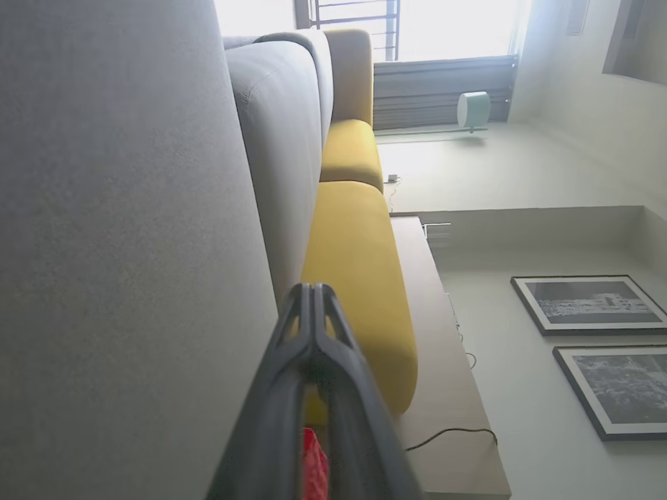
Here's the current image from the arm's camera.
**Taking depth into account, what's the distance between point x=631, y=62 and point x=125, y=87 (millimetres)?**
3275 millimetres

**Quick one: depth of point x=492, y=29 (millimetres)?**
3602 millimetres

**Camera-wise, point x=252, y=293 or point x=200, y=188, which is closer?**
point x=200, y=188

**From the camera, how far is point x=125, y=87 (millimetres)?**
197 millimetres

